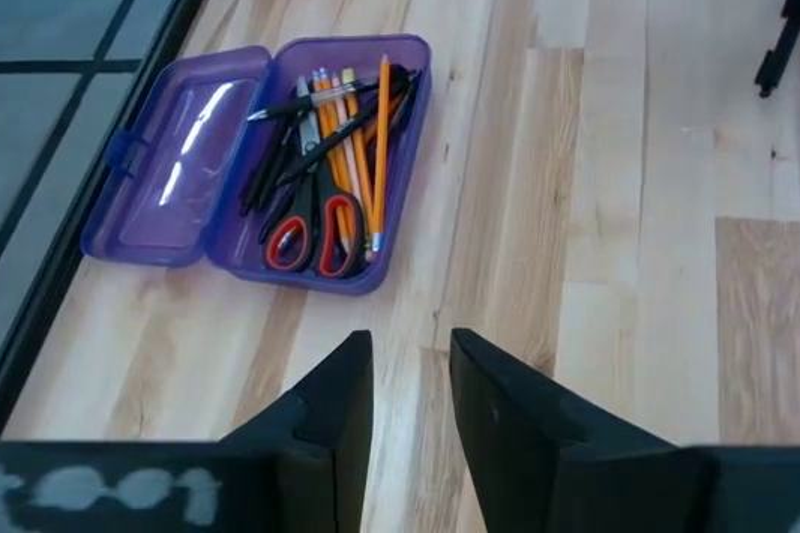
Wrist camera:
> The purple supply box located at [165, 219] would fall on which page of a book spread, right or left, if the image is printed mirrored?
a. left
b. right
b
> Bucketing x into two bins where bin 0 is the left half, which does the part of the purple supply box located at [165, 219] fall in, column 0 or column 1?
a. column 1
b. column 0
b
